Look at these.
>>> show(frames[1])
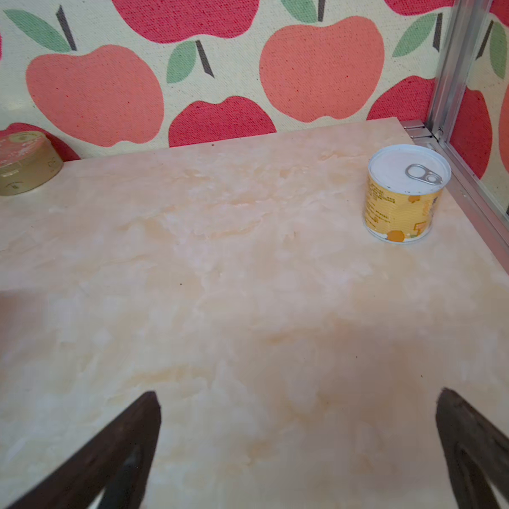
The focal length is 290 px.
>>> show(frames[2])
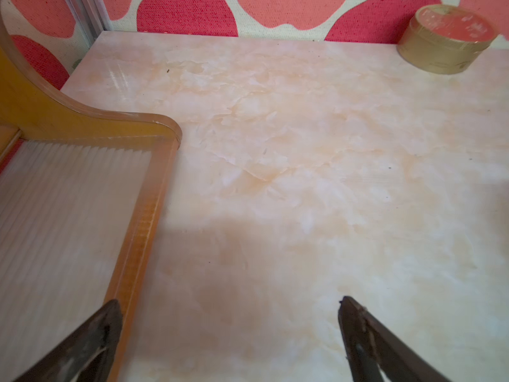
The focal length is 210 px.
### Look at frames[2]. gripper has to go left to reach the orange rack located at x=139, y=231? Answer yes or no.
yes

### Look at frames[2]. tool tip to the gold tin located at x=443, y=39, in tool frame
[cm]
right: 27.6 cm, up: 12.1 cm, forward: 25.7 cm

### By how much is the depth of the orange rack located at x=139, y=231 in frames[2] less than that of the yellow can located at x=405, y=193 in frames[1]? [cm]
9.7 cm

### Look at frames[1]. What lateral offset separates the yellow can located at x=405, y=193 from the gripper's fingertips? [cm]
right: 9.7 cm

